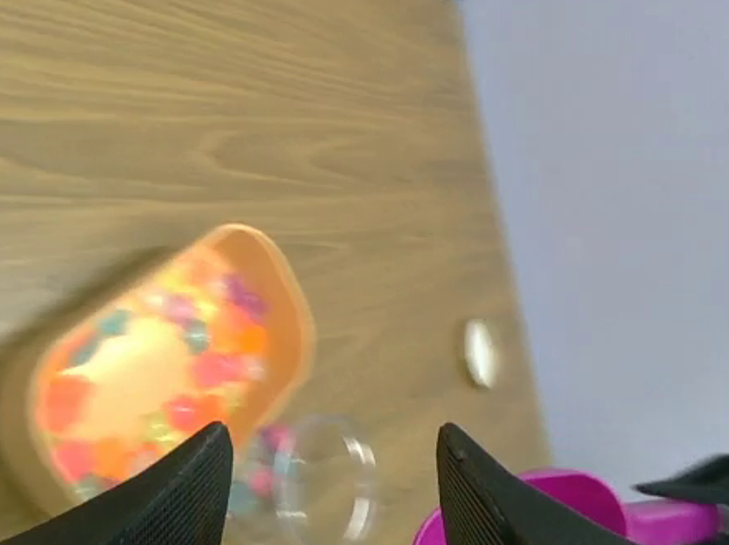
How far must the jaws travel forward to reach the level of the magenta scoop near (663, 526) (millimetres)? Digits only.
55
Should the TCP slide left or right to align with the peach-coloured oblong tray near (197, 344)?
left
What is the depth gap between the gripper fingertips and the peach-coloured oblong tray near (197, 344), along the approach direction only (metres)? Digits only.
0.163
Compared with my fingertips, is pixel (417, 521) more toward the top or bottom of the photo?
bottom
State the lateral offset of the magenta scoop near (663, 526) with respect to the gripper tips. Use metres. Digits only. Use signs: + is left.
-0.155
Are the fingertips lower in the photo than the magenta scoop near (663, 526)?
no
